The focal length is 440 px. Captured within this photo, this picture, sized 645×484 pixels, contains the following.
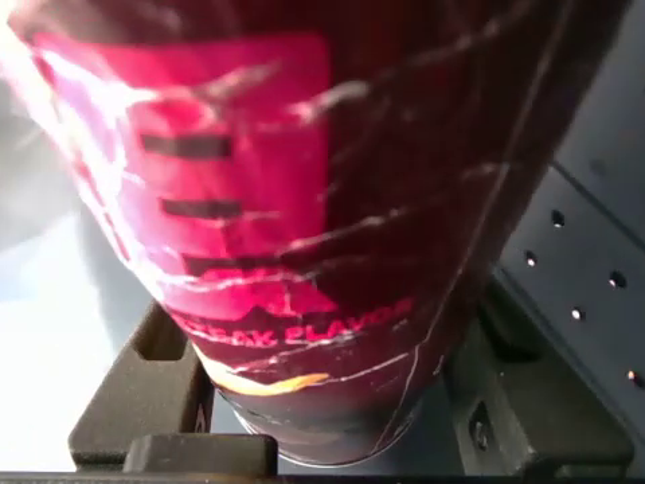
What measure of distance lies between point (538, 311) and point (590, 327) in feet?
0.074

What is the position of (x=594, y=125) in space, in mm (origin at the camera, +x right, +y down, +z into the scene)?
(75, -32, 125)

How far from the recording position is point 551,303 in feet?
0.539

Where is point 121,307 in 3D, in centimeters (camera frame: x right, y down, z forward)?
(-8.6, 2.8, 18.3)

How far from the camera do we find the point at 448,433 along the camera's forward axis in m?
0.154

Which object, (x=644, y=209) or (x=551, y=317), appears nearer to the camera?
(x=644, y=209)

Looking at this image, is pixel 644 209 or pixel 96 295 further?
pixel 96 295

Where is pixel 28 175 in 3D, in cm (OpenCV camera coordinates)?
(-15.6, -3.5, 22.1)

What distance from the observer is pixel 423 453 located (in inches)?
5.98

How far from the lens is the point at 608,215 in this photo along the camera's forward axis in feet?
0.431

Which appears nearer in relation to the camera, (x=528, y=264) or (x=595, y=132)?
(x=595, y=132)

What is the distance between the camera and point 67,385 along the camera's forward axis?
165mm

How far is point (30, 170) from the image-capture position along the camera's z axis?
0.733 feet

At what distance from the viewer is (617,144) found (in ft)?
0.398

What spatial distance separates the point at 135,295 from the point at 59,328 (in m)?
0.033

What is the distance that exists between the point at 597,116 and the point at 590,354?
0.081 meters

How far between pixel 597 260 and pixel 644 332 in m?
0.024

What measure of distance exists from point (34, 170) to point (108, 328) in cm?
10.9

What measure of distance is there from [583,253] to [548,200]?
0.020 m

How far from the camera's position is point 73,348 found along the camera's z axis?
0.565 ft

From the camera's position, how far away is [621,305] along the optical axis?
138mm
